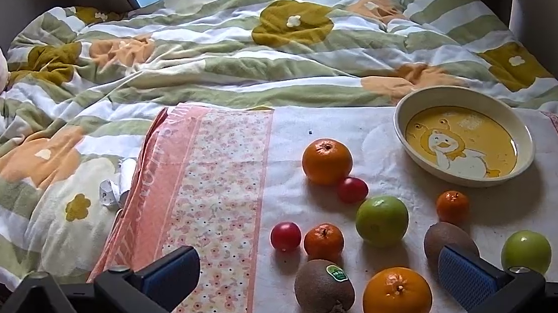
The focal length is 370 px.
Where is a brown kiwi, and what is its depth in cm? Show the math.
Location: (323, 287)
Edge pixels: (295, 277), (354, 299)
Size in pixels = √((354 - 295)² + (299 - 277)²) = 63 px
True size ≈ 5.5 cm
Depth = focal length · true size / size in pixels = 370 · 5.5 / 63 = 32.3 cm
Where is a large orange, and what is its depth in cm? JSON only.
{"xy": [398, 298], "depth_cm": 28.3}
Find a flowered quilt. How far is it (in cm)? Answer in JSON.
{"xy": [15, 206], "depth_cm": 60.5}
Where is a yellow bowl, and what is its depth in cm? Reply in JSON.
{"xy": [420, 100], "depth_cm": 51.6}
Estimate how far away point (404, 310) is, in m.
0.278
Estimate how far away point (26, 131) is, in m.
0.751
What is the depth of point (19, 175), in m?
0.637
